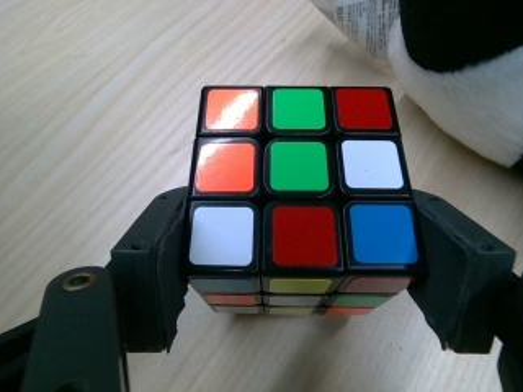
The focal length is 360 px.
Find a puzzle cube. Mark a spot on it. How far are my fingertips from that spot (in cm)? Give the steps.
Where the fingertips would meet: at (296, 219), depth: about 11.4 cm
Puzzle cube: at (303, 185), depth: about 8.5 cm
Forward = object depth - fingertip depth = 8.5 - 11.4 = -2.9 cm
Right of the fingertips: about -0.1 cm
Down from the fingertips: about -1.0 cm
Total distance = sqrt(forward^2 + right^2 + down^2) = sqrt((-2.9)^2 + (-0.1)^2 + (-1.0)^2) = 3.1 cm
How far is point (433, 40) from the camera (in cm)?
12.2
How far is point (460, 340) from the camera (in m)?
0.070
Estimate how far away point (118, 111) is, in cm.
19.3
